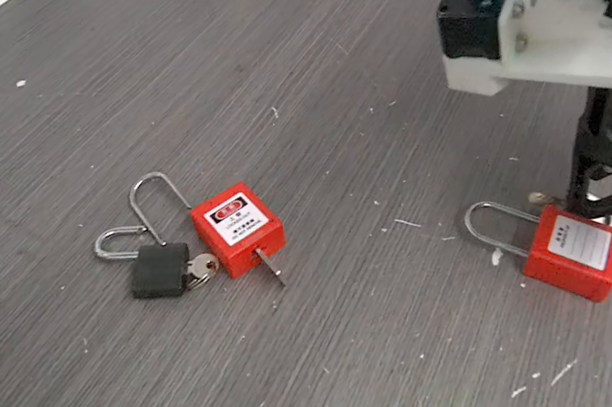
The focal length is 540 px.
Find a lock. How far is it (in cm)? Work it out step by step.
Pixel: (574, 258)
Opposite edges: (529, 276), (554, 205)
Apparent size = √((554 - 529)² + (276 - 205)²) = 75 px
Actual size ≈ 4.3 cm
Distance from the camera = focal length · actual size / apparent size = 540 · 4.3 / 75 = 31.0 cm
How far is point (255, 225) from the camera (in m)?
0.320
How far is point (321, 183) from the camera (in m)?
0.368
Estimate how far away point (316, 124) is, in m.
0.405
